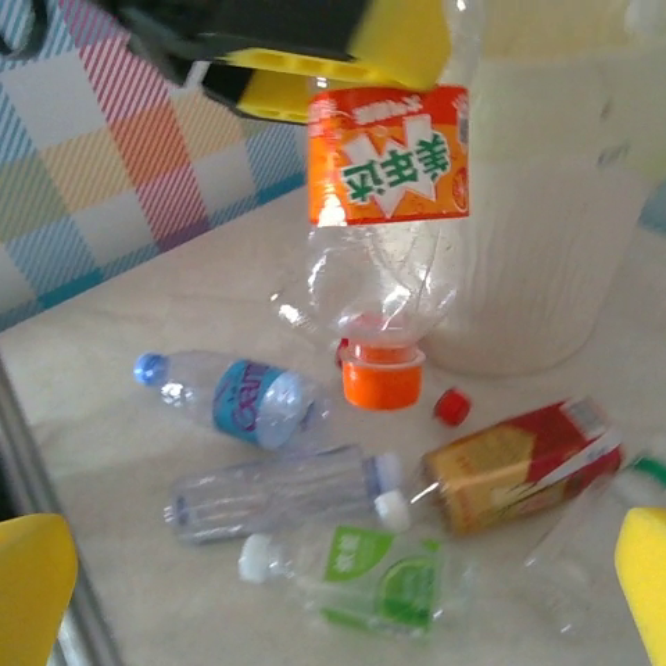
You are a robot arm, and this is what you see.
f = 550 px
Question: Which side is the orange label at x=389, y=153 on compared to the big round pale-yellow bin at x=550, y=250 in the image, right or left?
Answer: left

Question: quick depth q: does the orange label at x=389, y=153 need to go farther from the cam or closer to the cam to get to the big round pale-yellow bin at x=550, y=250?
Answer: farther

